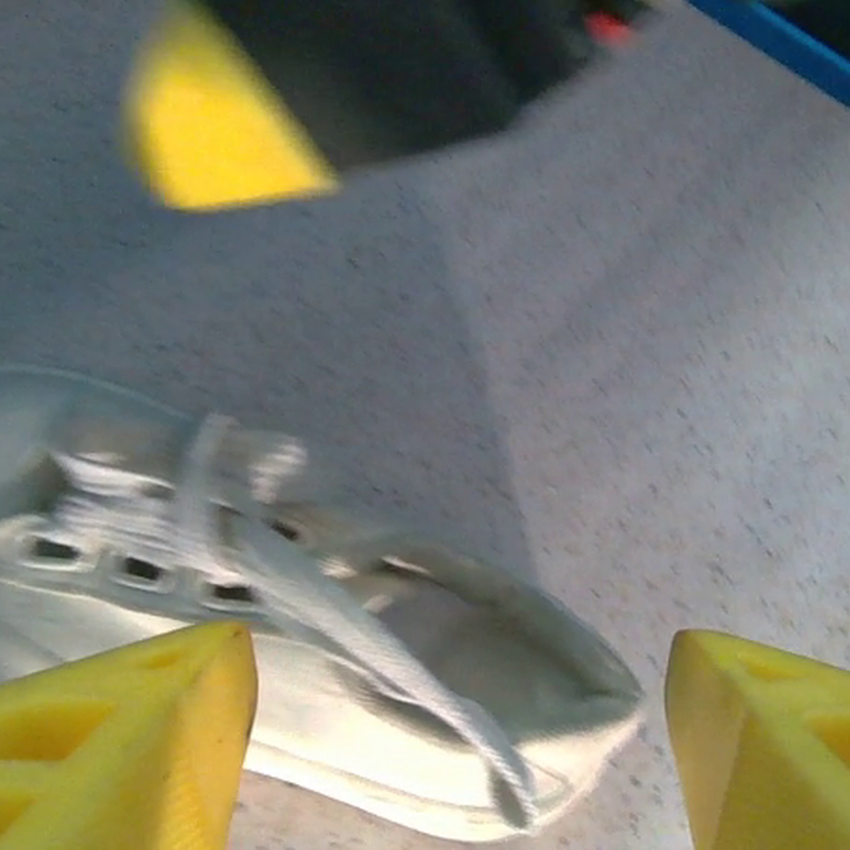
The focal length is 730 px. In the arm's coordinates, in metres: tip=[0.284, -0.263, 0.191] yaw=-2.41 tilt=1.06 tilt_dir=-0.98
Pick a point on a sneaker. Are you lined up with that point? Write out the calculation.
Sneaker: pixel (225, 607)
Spot straight below the gripper: (347, 770)
Error right in the picture: about -0.038 m
Error up in the picture: about 0.034 m
Picture right, in the arm's axes = (cos(yaw), sin(yaw)) = (cos(-2.41), sin(-2.41)) = (-0.744, -0.668)
Picture up, in the arm's axes = (-sin(yaw), cos(yaw)) = (0.668, -0.744)
Move = error right * picture right + error up * picture up = -0.038 * (-0.744, -0.668) + 0.034 * (0.668, -0.744) = (0.051, 0.000) m
Goal = tip + move = (0.284, -0.263) + (0.051, 0.000) = (0.335, -0.263) m
Length of the move = sqrt(0.051^2 + 0.000^2) = 0.051 m
Lined up (within 0.02 m)? 0.051 >= 0.02, so no
